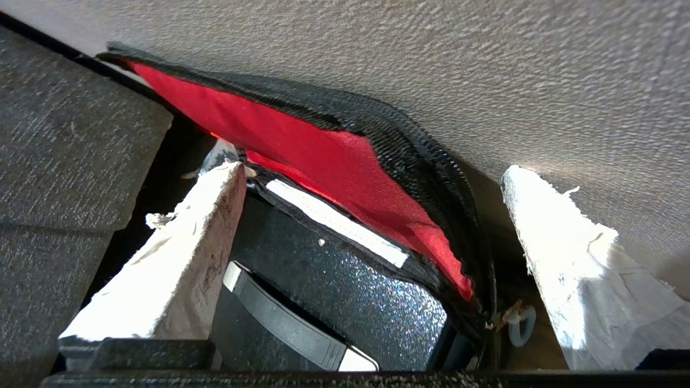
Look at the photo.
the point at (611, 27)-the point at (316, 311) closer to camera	The point at (611, 27).
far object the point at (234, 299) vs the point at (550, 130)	The point at (234, 299).
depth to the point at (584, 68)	72 millimeters.
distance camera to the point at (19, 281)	548 millimeters.
